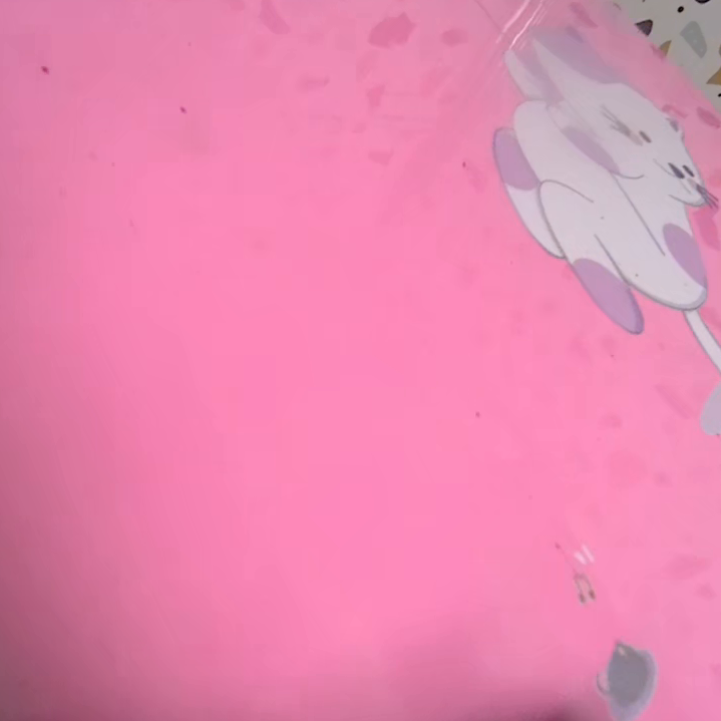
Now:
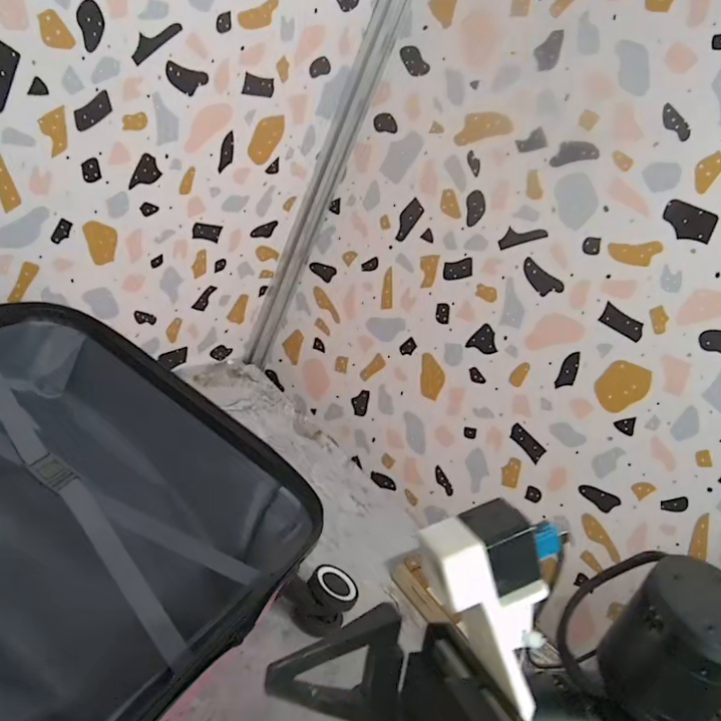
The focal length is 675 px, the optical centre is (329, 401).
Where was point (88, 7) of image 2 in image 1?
out of view
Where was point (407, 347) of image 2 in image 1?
hidden
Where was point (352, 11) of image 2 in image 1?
out of view
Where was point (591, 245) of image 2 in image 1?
out of view
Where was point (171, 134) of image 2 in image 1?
out of view
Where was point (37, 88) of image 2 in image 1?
out of view
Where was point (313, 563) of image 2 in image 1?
hidden
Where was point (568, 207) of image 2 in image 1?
out of view
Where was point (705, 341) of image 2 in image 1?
out of view
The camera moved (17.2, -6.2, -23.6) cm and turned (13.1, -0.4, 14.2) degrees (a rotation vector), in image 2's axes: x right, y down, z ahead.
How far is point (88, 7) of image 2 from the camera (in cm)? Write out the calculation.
Same point in image 1: out of view, so can't triangulate
Estimated depth ≈ 61.0 cm
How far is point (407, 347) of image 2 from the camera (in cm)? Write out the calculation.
Same point in image 1: hidden, so can't triangulate
Estimated depth ≈ 96.0 cm
